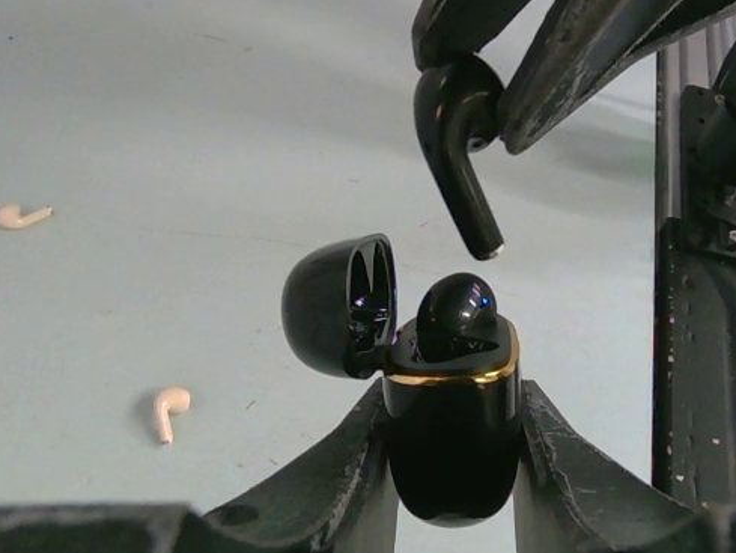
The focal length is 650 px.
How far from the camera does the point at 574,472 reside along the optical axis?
3.42 inches

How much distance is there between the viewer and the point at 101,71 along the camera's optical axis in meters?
0.54

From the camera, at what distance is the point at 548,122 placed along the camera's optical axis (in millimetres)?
101

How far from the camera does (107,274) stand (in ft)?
1.42

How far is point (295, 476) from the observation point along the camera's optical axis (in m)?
0.09

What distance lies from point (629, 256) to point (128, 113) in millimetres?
387

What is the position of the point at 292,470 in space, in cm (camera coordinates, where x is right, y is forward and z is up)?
(-1.0, 9.4, -2.8)

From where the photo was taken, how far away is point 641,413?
1.274 ft

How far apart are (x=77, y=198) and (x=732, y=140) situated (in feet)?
1.55

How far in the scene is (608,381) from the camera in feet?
1.32

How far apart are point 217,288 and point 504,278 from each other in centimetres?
19.1

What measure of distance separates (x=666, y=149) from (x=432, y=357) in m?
0.51

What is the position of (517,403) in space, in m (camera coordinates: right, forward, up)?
(0.025, 0.104, -0.021)

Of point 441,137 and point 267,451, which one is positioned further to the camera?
point 267,451

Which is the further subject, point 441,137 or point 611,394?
point 611,394

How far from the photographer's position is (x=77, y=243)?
447mm

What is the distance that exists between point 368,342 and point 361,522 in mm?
34

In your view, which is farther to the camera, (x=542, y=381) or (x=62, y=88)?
(x=62, y=88)

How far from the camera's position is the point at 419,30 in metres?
0.10

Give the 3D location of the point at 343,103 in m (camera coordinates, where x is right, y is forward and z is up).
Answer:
(-0.017, 0.539, 0.139)

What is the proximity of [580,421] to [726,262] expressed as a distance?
7.30 inches

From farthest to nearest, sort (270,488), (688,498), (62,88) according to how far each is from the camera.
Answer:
1. (62,88)
2. (688,498)
3. (270,488)

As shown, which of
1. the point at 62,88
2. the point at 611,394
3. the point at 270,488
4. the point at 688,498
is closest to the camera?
the point at 270,488
